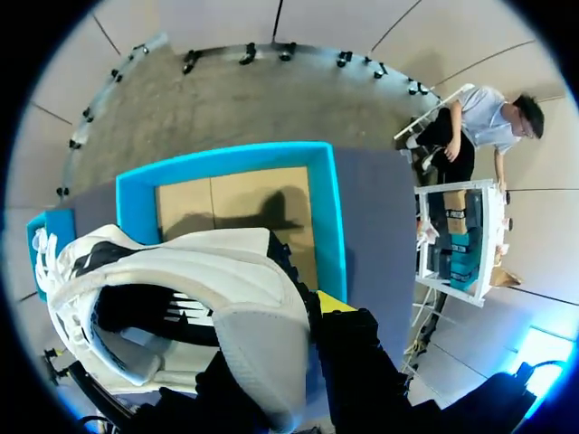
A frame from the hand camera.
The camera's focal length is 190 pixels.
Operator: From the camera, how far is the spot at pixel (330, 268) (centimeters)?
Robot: 33.8
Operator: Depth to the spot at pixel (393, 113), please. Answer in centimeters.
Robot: 135.3
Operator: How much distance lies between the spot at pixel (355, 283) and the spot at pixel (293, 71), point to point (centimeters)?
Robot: 151.7
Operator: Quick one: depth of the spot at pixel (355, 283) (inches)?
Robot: 17.9
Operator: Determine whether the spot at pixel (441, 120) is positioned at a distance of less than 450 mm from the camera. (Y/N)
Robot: N
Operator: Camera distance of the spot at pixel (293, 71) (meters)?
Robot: 1.148
